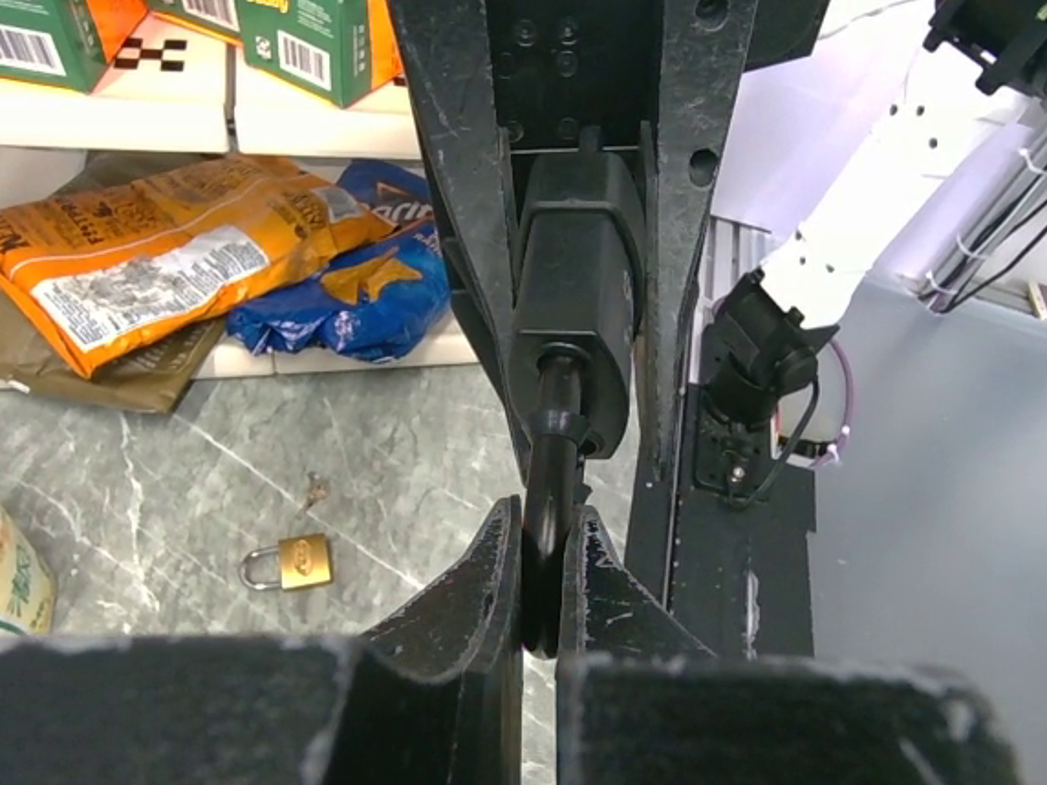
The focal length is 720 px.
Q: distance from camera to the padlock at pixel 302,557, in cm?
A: 49.2 cm
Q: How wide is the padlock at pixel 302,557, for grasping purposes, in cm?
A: 3.3 cm
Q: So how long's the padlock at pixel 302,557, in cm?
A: 5.9 cm
